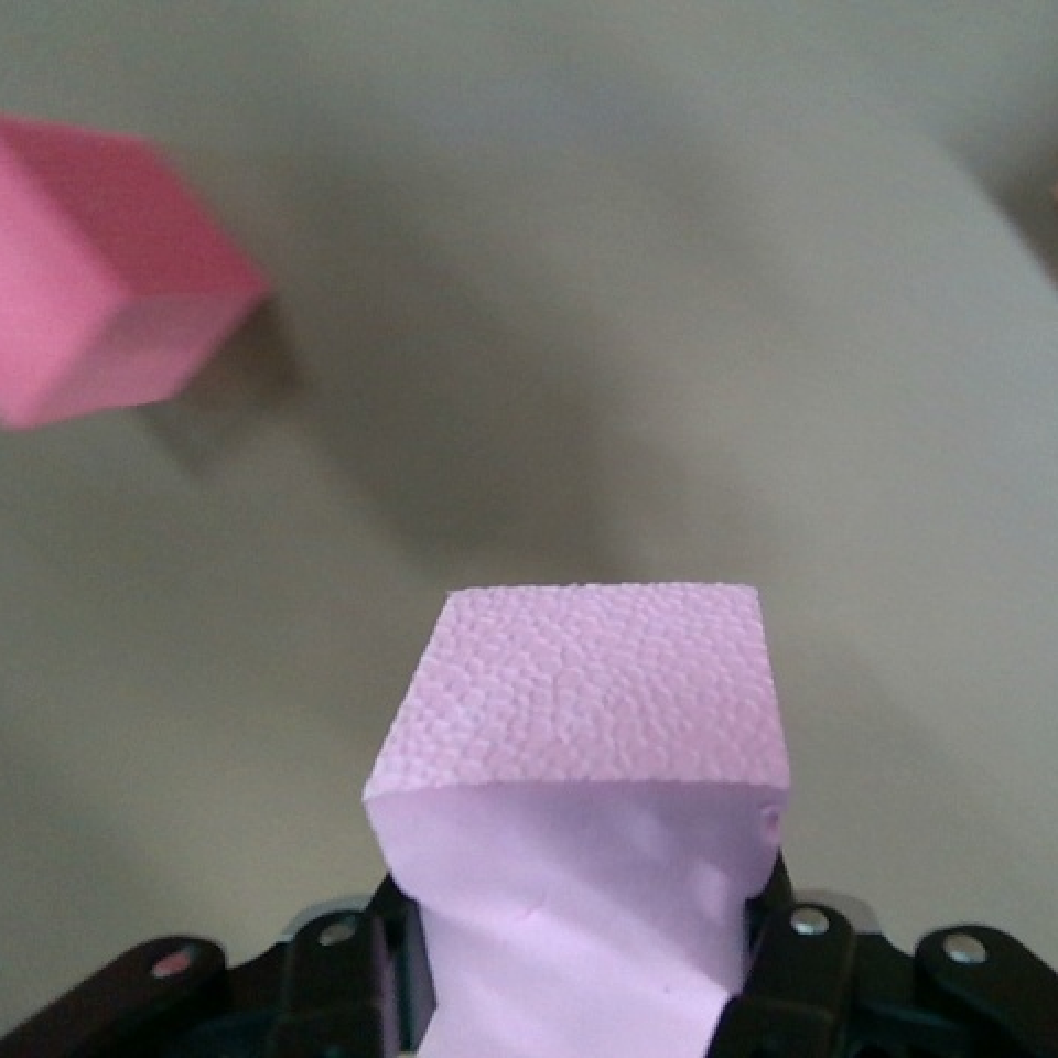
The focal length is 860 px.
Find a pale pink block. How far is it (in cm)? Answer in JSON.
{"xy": [576, 787], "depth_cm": 11.5}
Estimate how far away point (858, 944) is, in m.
0.112
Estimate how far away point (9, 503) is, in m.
0.319
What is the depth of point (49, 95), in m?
0.265
